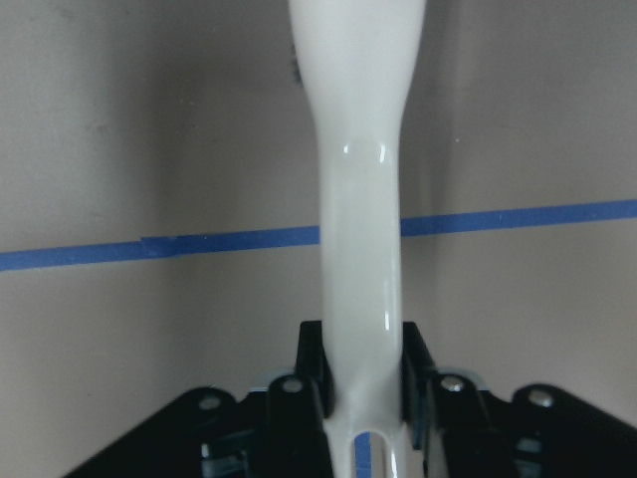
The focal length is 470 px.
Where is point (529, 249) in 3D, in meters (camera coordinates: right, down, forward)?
(0.102, 0.006, 0.235)

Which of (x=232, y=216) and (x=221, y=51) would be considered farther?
(x=232, y=216)

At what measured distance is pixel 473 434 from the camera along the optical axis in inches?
3.58

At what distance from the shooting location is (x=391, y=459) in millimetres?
139

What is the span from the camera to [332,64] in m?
0.133

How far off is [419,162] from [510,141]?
0.042 m

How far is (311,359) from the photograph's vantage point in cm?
13.0

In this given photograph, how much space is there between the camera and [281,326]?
0.812 ft

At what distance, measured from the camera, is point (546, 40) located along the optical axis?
0.194 metres

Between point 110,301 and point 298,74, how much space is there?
146mm

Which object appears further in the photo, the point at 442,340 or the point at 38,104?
the point at 442,340

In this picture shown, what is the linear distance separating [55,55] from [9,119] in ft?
0.117

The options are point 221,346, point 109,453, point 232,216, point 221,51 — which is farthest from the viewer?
point 221,346

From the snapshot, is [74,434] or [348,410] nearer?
[348,410]

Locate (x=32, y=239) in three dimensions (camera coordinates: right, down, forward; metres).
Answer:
(-0.139, 0.001, 0.219)

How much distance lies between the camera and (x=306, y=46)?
138mm

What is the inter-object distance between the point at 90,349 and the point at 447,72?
0.737 ft

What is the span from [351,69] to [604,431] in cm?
10.8

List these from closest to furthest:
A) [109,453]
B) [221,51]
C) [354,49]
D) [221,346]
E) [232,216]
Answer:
[109,453] < [354,49] < [221,51] < [232,216] < [221,346]

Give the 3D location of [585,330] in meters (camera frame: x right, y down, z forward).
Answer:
(0.144, 0.052, 0.259)

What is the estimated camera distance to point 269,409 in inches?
3.94

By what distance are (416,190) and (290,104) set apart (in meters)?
0.071

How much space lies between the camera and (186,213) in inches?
8.57
